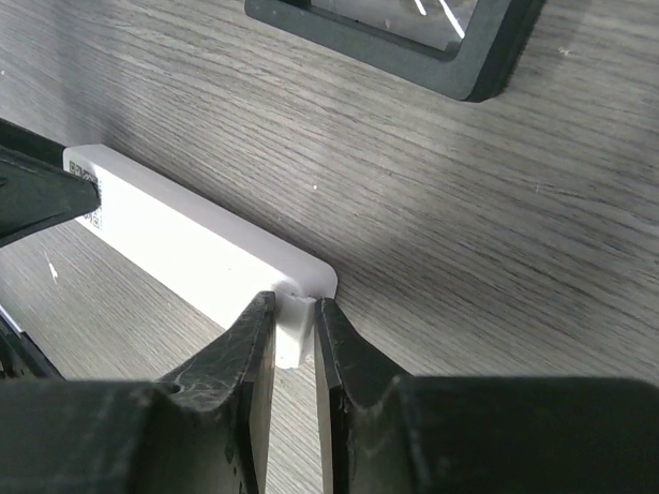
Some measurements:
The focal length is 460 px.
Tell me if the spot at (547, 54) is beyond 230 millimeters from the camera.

No

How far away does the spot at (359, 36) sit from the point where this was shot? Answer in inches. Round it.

About 4 inches

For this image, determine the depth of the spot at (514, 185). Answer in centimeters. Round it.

About 12 centimeters

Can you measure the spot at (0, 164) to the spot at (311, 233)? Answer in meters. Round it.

About 0.12 meters

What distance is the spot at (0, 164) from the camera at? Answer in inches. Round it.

About 7 inches

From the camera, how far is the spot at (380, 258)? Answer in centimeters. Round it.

About 15 centimeters

